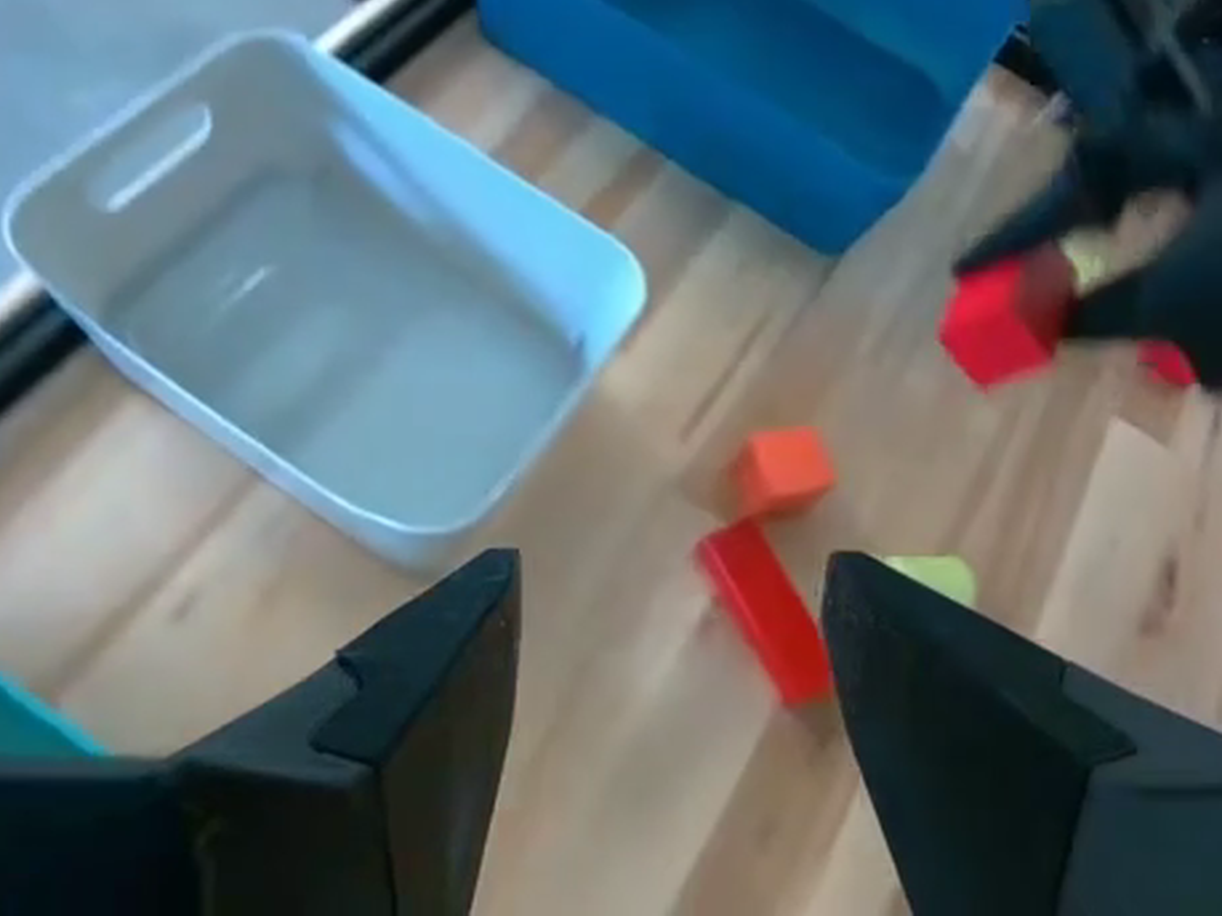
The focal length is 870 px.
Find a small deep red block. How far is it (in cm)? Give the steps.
Pixel: (738, 557)
Edges: (721, 531), (817, 696)
Apparent span = √((817 − 721)² + (696 − 531)²) = 191 px
Physical span ≈ 7.5 cm
Distance = focal length × physical span / apparent span = 870 × 7.5 / 191 = 34.2 cm
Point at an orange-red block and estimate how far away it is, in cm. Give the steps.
Pixel: (784, 467)
Edges: (732, 477), (833, 465)
Apparent span = √((833 − 732)² + (477 − 465)²) = 102 px
Physical span ≈ 4.3 cm
Distance = focal length × physical span / apparent span = 870 × 4.3 / 102 = 36.7 cm
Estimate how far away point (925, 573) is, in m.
0.367
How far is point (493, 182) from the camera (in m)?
0.336
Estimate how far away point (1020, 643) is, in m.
0.079
